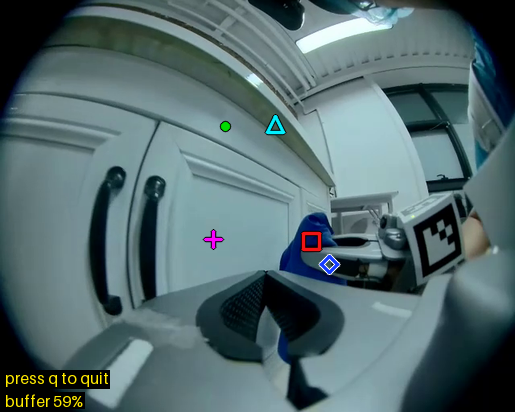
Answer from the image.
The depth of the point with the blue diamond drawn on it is 12.1 cm.
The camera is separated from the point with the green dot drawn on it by 14.6 cm.
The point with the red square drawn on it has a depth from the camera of 14.8 cm.
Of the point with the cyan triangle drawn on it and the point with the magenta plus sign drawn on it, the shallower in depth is the point with the magenta plus sign drawn on it.
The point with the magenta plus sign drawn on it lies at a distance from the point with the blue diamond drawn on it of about 13.4 cm.
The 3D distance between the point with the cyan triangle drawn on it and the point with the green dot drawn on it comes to 11.5 cm.
